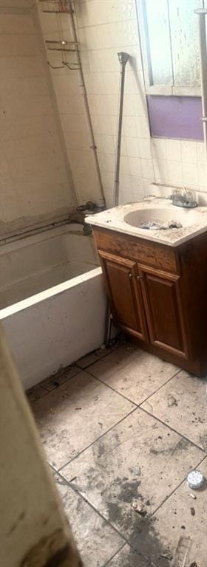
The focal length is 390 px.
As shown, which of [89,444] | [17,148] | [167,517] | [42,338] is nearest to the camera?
[167,517]

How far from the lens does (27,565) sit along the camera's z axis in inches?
13.1

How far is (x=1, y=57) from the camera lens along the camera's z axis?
251 centimetres

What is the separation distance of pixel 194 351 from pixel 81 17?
200 cm

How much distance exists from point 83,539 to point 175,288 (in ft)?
3.52

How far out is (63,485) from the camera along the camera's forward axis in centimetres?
165

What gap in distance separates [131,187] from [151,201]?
0.31 metres

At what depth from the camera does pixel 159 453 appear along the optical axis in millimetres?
1705

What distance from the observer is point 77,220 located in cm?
307

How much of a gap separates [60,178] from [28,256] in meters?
0.64

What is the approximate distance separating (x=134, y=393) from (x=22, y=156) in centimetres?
180

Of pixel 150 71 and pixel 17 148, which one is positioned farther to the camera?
pixel 17 148

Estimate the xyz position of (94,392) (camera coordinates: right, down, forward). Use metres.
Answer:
(-0.05, 0.58, 2.10)

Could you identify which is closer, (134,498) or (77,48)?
(134,498)

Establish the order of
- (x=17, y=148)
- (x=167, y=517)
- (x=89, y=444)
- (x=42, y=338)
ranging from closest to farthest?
(x=167, y=517), (x=89, y=444), (x=42, y=338), (x=17, y=148)

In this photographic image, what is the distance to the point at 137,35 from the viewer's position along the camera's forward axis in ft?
6.57

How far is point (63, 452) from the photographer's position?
1.80 meters

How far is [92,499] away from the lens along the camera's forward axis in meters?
1.57

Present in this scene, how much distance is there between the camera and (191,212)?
201 cm

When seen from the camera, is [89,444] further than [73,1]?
No

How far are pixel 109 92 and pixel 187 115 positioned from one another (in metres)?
0.62

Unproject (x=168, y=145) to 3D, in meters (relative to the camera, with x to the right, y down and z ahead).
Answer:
(0.35, -0.75, 2.13)

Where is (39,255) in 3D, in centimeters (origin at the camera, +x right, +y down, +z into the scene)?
(-49, -21, 299)
